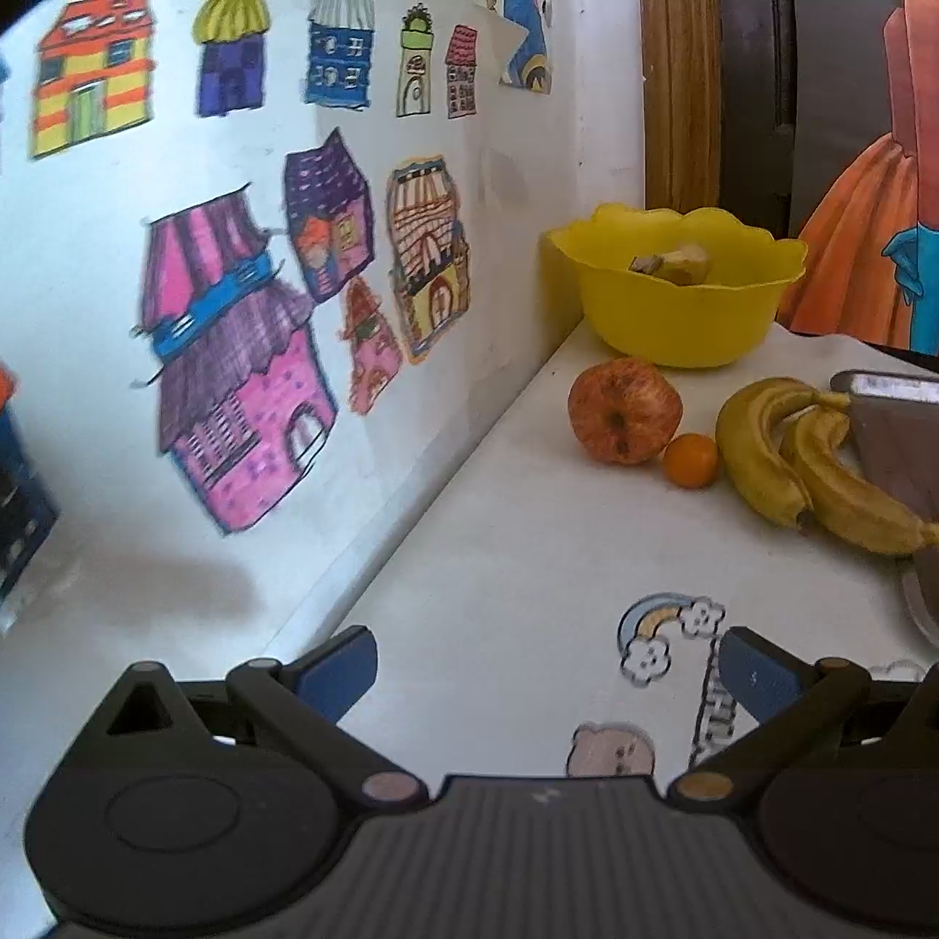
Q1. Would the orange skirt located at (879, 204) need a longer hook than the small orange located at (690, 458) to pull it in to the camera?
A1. yes

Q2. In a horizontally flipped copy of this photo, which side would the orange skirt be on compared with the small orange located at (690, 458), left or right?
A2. left

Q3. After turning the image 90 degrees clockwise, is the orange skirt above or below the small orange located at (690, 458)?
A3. below

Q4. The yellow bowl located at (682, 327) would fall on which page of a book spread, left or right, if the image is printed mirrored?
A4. left

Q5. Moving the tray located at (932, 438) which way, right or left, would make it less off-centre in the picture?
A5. left

